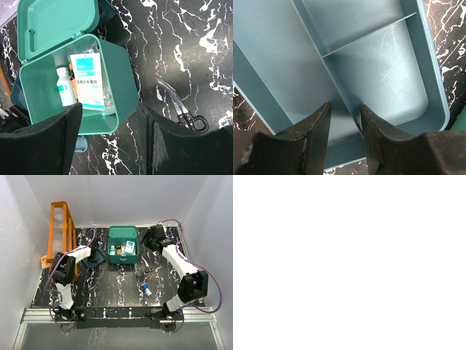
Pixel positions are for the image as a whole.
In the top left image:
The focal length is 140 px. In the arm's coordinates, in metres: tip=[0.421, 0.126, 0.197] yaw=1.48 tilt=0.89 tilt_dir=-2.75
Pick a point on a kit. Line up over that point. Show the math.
Kit: pixel (120, 83)
Where the gripper would land: (152, 87)
Offset right in the image ≈ -0.032 m
Offset up in the image ≈ 0.014 m
Image right, in the arm's axes = (cos(yaw), sin(yaw)) = (cos(1.48), sin(1.48)) = (0.091, 0.996)
Image up, in the arm's axes = (-sin(yaw), cos(yaw)) = (-0.996, 0.091)
Move = offset right · image right + offset up · image up = -0.032 · (0.091, 0.996) + 0.014 · (-0.996, 0.091) = (-0.017, -0.031) m
Target = tip + move = (0.421, 0.126) + (-0.017, -0.031) = (0.404, 0.095) m
Length of the move = √((-0.017)² + (-0.031)²) = 0.035 m
Already lined up (within 0.02 m)? 0.035 ≥ 0.02, so no
